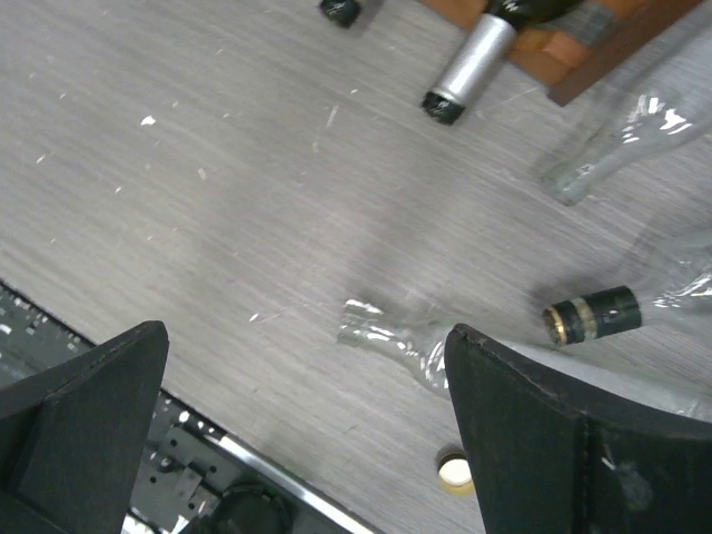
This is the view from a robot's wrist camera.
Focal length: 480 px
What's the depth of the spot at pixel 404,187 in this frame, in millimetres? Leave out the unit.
370
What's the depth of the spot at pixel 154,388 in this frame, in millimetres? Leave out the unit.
137
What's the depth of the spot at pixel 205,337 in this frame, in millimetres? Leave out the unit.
393
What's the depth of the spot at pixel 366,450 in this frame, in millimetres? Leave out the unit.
388
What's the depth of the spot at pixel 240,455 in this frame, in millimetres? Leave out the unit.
396
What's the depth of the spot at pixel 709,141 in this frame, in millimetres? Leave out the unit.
350
